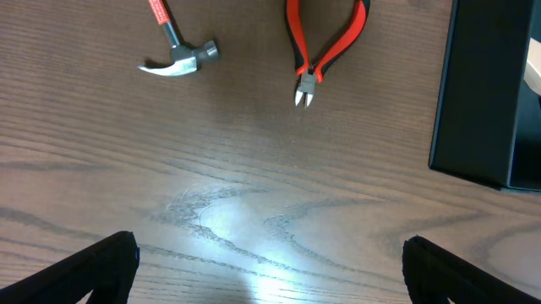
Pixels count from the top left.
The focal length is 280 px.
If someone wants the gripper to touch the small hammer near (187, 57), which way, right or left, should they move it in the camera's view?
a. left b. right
a. left
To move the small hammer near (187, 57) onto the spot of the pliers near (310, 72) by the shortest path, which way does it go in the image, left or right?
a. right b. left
a. right
